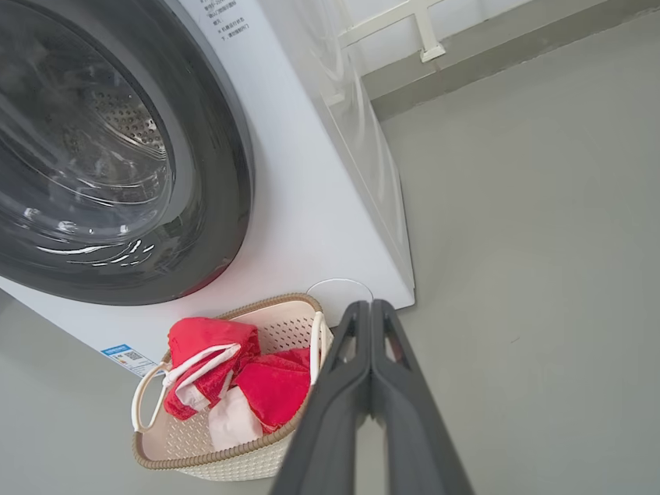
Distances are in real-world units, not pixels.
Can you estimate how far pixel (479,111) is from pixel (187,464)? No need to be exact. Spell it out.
one hundred one centimetres
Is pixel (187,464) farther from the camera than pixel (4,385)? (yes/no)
no
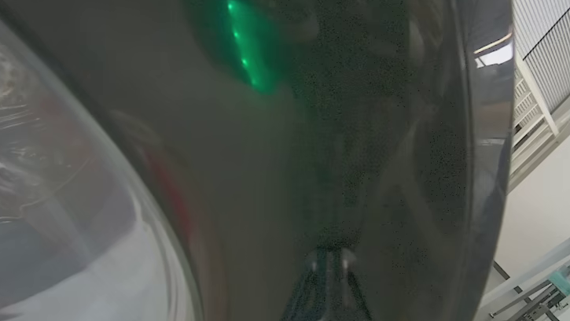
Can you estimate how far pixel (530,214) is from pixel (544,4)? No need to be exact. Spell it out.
one hundred twelve centimetres
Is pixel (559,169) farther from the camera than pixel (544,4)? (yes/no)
yes
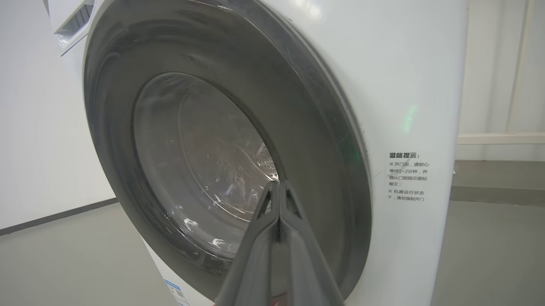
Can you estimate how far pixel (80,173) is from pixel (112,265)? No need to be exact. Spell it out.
ninety-seven centimetres
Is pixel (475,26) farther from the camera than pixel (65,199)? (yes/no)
no
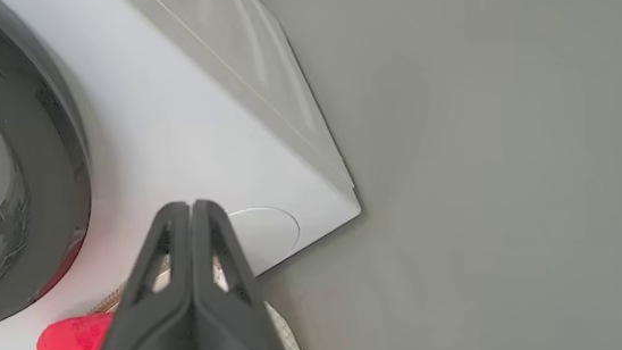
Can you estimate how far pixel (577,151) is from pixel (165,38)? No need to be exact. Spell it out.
thirty-eight centimetres
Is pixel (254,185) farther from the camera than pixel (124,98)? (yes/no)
yes
